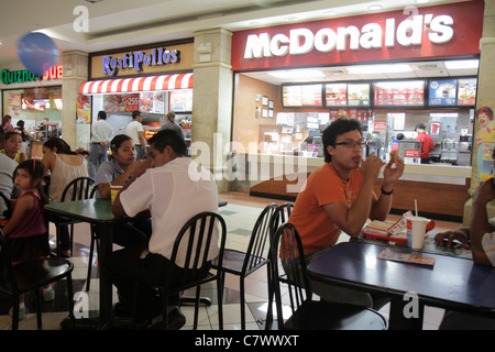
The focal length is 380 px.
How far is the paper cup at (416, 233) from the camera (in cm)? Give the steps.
Opposite edges: (418, 216), (412, 249)
Actual span ≈ 16.0 cm
Span in the image = √((418 - 412)² + (249 - 216)²) = 34 px
Depth = focal length × actual span / span in the image = 380 × 16.0 / 34 = 178.8 cm
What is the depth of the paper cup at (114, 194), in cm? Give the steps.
Opposite edges: (122, 185), (111, 202)
Actual span ≈ 13.1 cm
Span in the image = √((122 - 111)² + (202 - 185)²) = 20 px
Depth = focal length × actual span / span in the image = 380 × 13.1 / 20 = 248.9 cm
